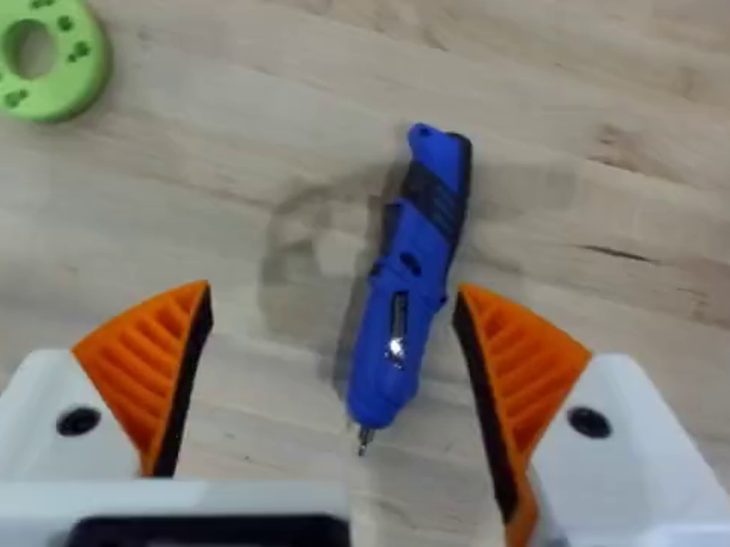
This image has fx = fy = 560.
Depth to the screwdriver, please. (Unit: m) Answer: 0.359 m
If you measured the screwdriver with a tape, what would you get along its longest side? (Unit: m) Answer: 0.227 m
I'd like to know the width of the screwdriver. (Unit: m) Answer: 0.053 m
